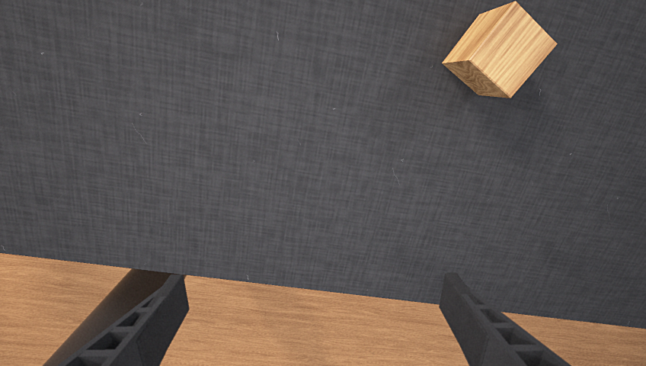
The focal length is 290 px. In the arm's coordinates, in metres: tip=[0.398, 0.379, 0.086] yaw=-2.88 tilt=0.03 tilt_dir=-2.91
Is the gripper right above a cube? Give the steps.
Cube: pixel (500, 51)
Where the gripper would land: (310, 181)
Offset right in the image ≈ 0.120 m
Offset up in the image ≈ 0.101 m
Image right, in the arm's axes = (cos(yaw), sin(yaw)) = (cos(-2.88), sin(-2.88)) = (-0.966, -0.259)
Image up, in the arm's axes = (-sin(yaw), cos(yaw)) = (0.259, -0.966)
Move = offset right * image right + offset up * image up = 0.120 * (-0.966, -0.259) + 0.101 * (0.259, -0.966) = (-0.090, -0.129) m
Goal = tip + move = (0.398, 0.379) + (-0.090, -0.129) = (0.308, 0.250) m
Length of the move = sqrt((-0.090)^2 + (-0.129)^2) = 0.157 m
Lined up (within 0.02 m)? 0.157 >= 0.02, so no
